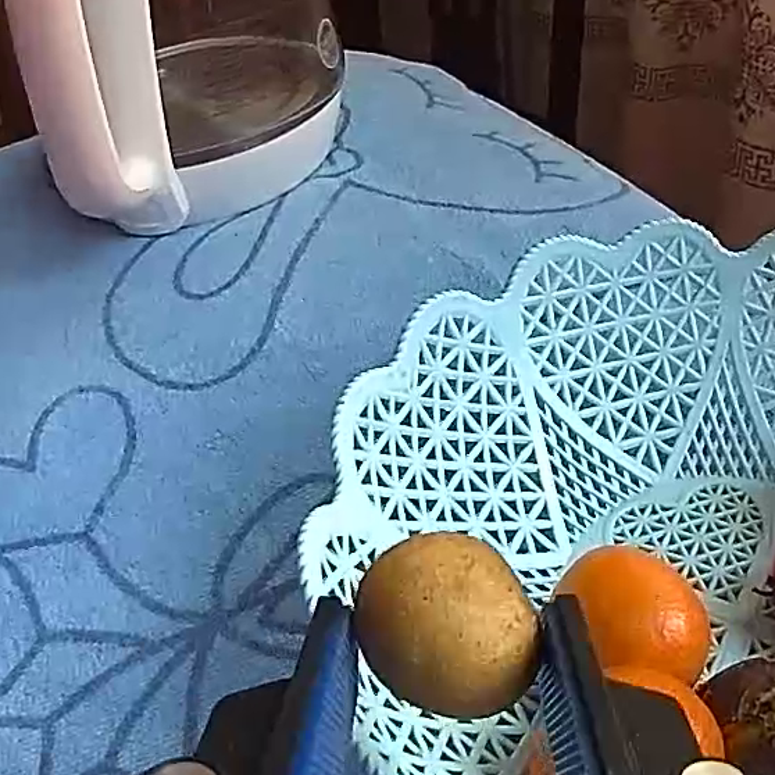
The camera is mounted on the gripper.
Which is the narrower of the two in the real world, the white handle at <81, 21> or the round brown-green kiwi-like fruit at <443, 617>? Return JSON.
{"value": "round brown-green kiwi-like fruit"}
In the photo, does the round brown-green kiwi-like fruit at <443, 617> lie right or left of the white handle? Return JSON.
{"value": "right"}
The white handle stays put while the round brown-green kiwi-like fruit at <443, 617> is moved to it. Is that move closer to the camera or farther from the camera? Return JSON.
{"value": "farther"}
